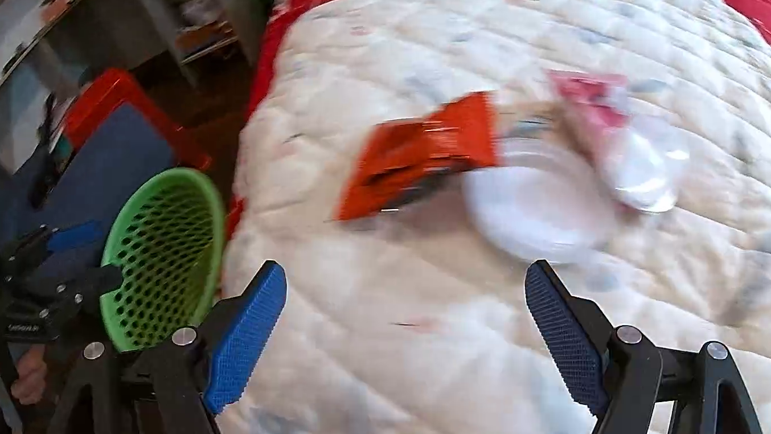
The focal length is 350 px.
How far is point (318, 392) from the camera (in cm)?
16.2
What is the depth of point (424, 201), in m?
0.232
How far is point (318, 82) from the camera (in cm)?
33.2
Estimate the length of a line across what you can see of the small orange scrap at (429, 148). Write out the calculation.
Physical size ≈ 10.1 cm
Endpoints: (350, 180), (494, 122)
Size in pixels = √((494 - 350)² + (180 - 122)²) = 155 px
